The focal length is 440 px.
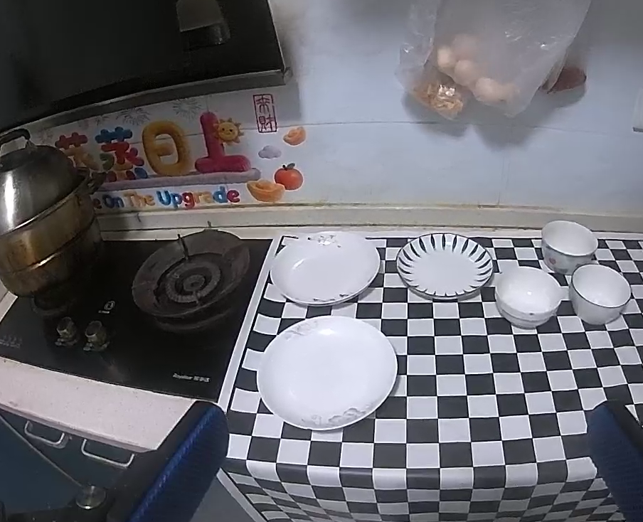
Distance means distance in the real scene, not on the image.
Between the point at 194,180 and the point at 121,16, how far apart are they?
1.478 ft

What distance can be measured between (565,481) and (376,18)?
74.6 centimetres

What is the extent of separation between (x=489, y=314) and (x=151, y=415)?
55.8cm

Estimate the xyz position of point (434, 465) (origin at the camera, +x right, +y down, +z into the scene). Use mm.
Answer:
(130, 252, 482)

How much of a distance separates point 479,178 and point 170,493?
81.3 centimetres

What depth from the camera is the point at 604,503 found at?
46.6cm

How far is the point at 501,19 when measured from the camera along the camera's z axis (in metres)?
0.544

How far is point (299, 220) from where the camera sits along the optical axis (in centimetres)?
92.5

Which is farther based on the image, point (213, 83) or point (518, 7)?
point (213, 83)

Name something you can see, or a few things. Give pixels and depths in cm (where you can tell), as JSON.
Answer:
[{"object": "checked cloth", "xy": [476, 397], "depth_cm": 54.9}, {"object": "steel pot", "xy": [24, 223]}, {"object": "plain white plate", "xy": [328, 373], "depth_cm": 61.4}]

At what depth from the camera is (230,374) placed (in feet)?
2.086

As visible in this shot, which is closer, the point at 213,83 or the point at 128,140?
the point at 213,83

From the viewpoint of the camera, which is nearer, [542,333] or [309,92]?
[542,333]

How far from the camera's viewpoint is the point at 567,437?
46.9cm

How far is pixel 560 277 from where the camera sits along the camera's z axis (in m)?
0.692

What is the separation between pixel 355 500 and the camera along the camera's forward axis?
0.516 meters

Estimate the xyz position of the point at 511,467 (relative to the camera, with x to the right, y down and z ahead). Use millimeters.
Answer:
(224, 257, 457)

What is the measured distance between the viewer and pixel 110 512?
0.239ft
